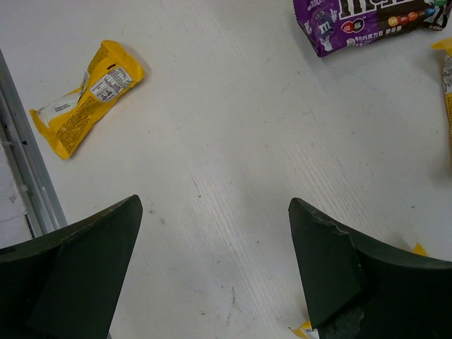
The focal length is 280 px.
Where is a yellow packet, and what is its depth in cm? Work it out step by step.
Position in the image: (65, 121)
Edge pixels: (45, 138), (129, 54)
Span in pixels = sqrt((129 - 45)**2 + (138 - 54)**2) = 119 px
Physical span ~ 12.9 cm
Distance from the camera = focal length * physical span / span in pixels = 280 * 12.9 / 119 = 30.4 cm
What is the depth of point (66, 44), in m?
0.328
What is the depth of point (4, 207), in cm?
32.6
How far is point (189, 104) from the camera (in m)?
0.289
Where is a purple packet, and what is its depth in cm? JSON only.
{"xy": [335, 25], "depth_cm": 23.5}
